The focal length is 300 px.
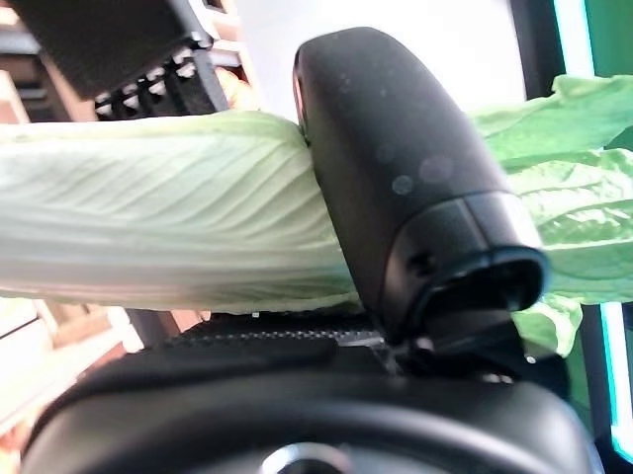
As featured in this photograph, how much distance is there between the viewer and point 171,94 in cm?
17.4

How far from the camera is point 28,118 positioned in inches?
18.66

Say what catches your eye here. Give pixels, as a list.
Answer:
- cabbage [148,218]

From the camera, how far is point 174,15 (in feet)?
0.499

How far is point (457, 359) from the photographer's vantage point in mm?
57
